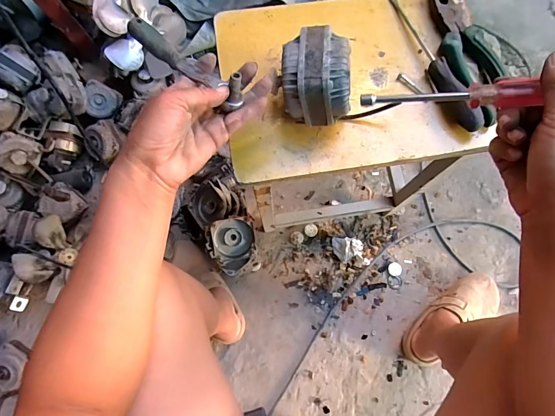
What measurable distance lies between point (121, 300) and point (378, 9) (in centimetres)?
45.4

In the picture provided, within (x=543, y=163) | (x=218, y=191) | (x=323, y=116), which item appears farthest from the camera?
(x=218, y=191)

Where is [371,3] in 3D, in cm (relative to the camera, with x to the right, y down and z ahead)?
(12.3, -26.8, 46.4)

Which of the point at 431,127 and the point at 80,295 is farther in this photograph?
the point at 431,127

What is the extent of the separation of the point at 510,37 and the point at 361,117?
2.780ft

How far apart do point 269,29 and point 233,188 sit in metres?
0.400

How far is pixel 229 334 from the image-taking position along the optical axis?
73.1 cm

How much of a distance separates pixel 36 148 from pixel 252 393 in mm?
728

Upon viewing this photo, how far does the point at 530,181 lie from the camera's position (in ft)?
0.931

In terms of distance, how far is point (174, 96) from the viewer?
0.303 metres

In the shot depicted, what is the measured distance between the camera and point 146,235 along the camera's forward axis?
0.319 meters

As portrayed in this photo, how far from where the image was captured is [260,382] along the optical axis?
30.05 inches

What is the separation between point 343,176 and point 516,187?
0.576 m

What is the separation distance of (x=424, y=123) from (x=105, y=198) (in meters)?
0.362

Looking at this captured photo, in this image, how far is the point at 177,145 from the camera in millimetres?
324

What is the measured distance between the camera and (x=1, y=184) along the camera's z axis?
817 mm

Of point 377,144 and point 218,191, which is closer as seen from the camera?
point 377,144

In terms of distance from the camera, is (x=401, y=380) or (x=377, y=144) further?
(x=401, y=380)

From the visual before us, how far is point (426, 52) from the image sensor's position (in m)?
0.450

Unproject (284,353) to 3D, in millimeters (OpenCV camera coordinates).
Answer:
(16, 312, 770)

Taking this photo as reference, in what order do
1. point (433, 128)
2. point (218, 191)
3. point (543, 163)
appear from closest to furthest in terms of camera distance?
point (543, 163) < point (433, 128) < point (218, 191)

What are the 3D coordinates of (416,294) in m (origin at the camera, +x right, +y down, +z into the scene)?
(0.317, 0.196, 0.801)

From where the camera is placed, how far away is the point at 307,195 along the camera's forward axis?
86.2 centimetres
